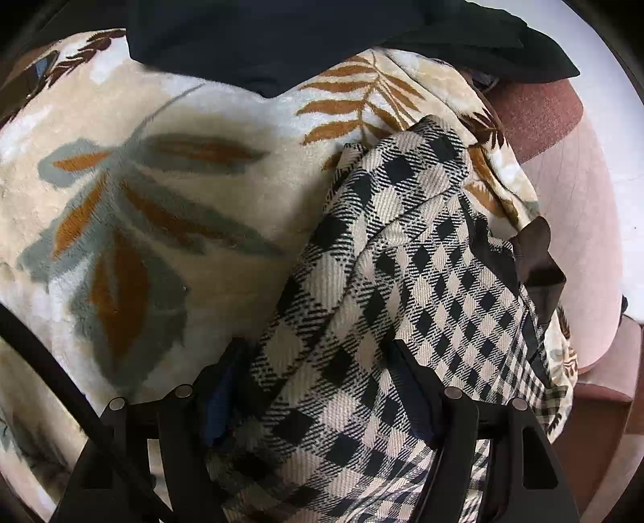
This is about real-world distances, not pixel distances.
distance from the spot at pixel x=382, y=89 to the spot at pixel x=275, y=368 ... 0.204 meters
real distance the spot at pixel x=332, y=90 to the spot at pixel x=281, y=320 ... 0.155 meters
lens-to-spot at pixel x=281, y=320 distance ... 0.090 meters
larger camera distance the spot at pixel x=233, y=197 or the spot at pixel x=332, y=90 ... The spot at pixel x=332, y=90
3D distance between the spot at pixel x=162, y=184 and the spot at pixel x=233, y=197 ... 0.036 meters
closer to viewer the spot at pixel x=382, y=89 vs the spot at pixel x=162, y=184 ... The spot at pixel x=162, y=184
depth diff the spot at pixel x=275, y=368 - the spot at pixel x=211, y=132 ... -0.020 meters
